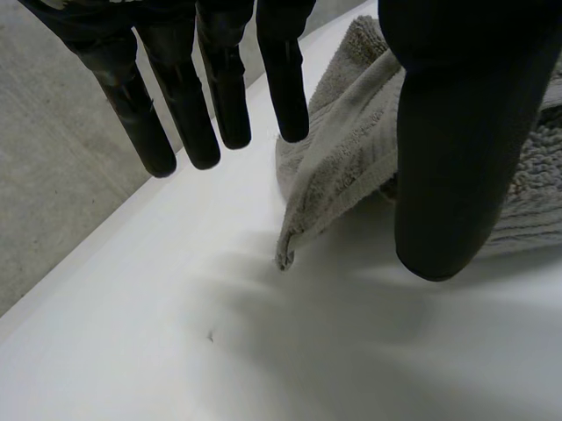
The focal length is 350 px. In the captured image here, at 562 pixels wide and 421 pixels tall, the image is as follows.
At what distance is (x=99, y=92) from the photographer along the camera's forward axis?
624 mm

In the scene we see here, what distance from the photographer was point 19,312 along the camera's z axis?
1.542ft

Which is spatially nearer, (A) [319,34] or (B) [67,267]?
(B) [67,267]

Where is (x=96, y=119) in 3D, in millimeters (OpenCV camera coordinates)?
(-336, -170, 619)

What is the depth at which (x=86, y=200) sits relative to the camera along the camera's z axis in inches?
23.96

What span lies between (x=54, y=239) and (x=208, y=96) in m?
0.422

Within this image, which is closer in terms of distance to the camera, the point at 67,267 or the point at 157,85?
the point at 67,267

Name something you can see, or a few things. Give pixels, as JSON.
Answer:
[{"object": "towel", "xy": [351, 149]}]

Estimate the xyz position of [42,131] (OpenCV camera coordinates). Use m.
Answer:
(-0.397, -0.137, 0.567)

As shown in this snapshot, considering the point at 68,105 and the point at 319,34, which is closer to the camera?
the point at 68,105

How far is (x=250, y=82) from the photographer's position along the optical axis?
2.758ft

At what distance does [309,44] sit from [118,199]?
59.6 cm

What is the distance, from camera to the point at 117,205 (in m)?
0.639

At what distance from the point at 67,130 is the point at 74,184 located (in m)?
0.094

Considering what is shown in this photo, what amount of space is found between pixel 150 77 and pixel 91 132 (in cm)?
16.0

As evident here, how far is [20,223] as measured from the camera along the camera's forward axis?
1.797 feet

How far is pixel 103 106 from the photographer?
627mm

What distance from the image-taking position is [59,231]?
581mm
